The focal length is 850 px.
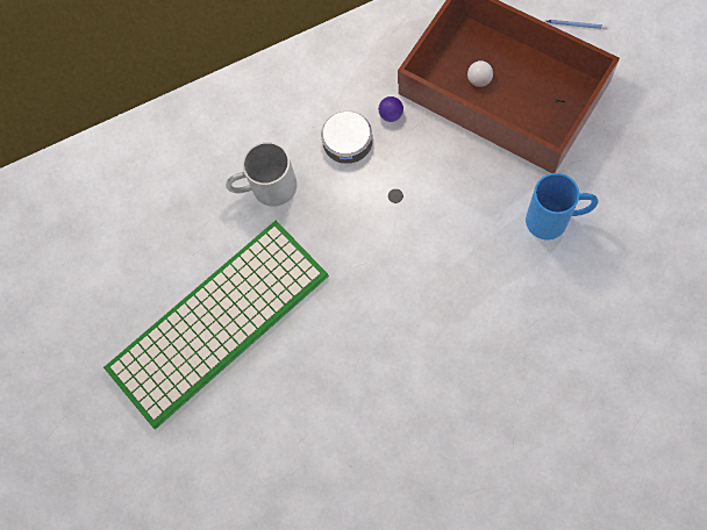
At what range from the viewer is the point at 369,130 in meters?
1.404

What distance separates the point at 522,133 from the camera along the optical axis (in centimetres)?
133.8

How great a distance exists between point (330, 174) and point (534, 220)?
1.135 ft

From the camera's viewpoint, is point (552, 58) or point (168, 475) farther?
point (552, 58)

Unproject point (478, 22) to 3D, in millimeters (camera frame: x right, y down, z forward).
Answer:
(220, -427, 1494)

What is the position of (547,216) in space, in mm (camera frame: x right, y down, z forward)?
(291, -73, 1272)

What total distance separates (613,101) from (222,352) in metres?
0.770

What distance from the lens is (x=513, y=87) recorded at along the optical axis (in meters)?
1.447

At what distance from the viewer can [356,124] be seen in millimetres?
1409

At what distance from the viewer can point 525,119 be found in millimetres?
1426

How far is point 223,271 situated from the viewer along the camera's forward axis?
53.58 inches

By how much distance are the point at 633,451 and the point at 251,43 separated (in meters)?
1.203

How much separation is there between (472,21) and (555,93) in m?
0.200

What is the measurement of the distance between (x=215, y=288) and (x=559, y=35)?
69.9 cm

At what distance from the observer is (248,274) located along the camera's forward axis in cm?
135.6

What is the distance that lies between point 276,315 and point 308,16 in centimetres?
86.4

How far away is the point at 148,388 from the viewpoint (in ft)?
4.288

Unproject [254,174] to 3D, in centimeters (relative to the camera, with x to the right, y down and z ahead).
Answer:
(-16.5, -15.0, 141.3)

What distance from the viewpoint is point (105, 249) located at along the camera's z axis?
4.617 ft
